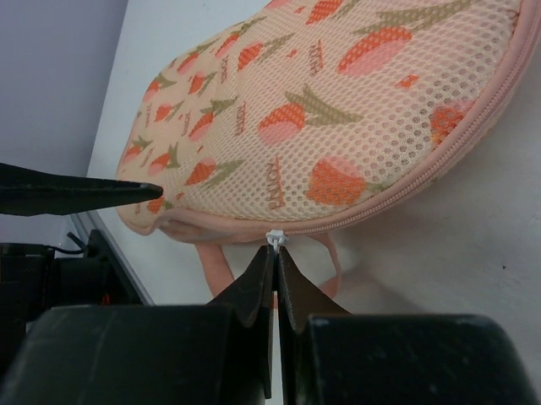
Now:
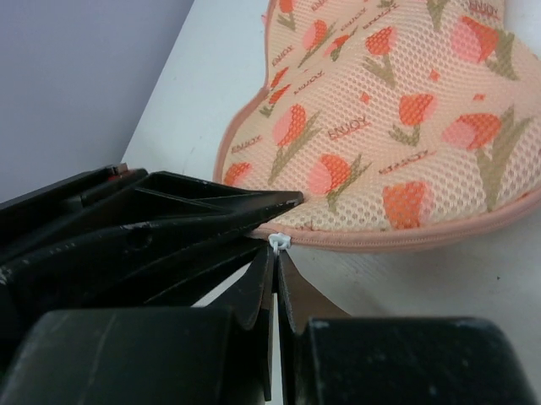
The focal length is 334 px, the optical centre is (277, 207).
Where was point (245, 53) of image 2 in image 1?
[192, 32]
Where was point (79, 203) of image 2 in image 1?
moved
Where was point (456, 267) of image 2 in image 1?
[453, 259]
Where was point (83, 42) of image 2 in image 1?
[17, 45]
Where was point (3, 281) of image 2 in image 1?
moved
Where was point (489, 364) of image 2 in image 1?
on the gripper
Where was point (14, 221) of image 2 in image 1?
moved
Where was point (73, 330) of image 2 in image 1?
on the gripper
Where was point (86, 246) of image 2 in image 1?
moved
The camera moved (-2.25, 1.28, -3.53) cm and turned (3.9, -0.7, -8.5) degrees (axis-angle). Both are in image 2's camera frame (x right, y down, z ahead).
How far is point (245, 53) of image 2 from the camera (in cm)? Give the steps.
Same point in image 1: (192, 32)
Lens distortion: small
Without the rotation = (192, 32) rotated by (-3.9, 0.7, 8.5) degrees = (223, 51)
Parallax in x = 223 - 245 = -22 px
Pixels from centre = 223 - 277 = -54 px
Depth = (focal length × move right - pixels from centre × move ahead) / parallax = (334 × (-2.25) - (-54) × (-3.53)) / (-22) = (-751.5 - 190.62) / (-22) = -942.12 / (-22) = 42.8 cm
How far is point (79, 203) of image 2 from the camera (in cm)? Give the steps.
Same point in image 1: it moved, so can't triangulate
Depth ≈ 13.3 cm
